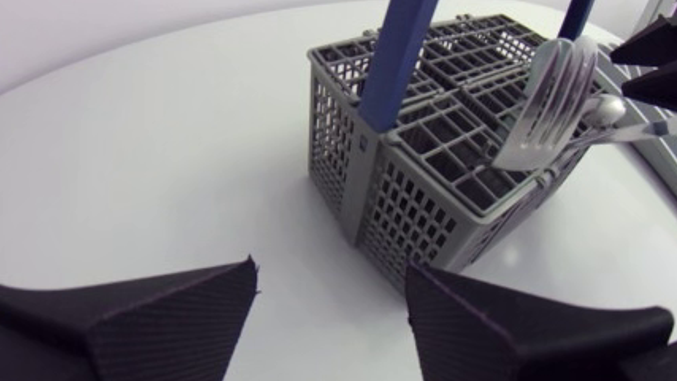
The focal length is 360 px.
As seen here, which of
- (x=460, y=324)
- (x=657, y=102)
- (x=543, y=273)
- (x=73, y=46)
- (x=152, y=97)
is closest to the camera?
(x=460, y=324)

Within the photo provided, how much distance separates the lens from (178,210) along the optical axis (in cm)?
27.1

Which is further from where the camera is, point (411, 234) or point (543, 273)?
point (543, 273)

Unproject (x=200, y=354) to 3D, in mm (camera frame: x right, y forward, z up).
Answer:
(-32, 73, -38)

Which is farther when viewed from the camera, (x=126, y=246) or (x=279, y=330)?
(x=126, y=246)

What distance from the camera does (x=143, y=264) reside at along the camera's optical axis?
24.0 cm

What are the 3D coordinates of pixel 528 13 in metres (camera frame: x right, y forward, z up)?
(0.409, 0.629, 0.380)

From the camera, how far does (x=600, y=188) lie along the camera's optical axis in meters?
0.330

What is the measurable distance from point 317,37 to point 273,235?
300 mm

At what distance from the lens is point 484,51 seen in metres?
0.250

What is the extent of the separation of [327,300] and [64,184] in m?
0.268

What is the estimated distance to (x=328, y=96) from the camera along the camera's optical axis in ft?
0.677

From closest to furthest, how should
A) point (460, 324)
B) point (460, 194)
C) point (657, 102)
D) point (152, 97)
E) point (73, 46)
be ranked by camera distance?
1. point (460, 324)
2. point (460, 194)
3. point (657, 102)
4. point (152, 97)
5. point (73, 46)

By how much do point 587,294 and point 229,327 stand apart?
300mm

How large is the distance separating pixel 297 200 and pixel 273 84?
0.157 m

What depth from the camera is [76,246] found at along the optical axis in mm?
238

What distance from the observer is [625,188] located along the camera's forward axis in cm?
33.6

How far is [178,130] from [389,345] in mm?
268

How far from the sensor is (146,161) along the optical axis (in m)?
0.298

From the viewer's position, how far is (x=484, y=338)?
5.1cm

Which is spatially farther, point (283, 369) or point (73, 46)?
point (73, 46)

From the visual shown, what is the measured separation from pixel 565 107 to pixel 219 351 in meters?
0.199

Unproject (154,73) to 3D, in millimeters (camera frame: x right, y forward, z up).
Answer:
(-223, 378, 138)
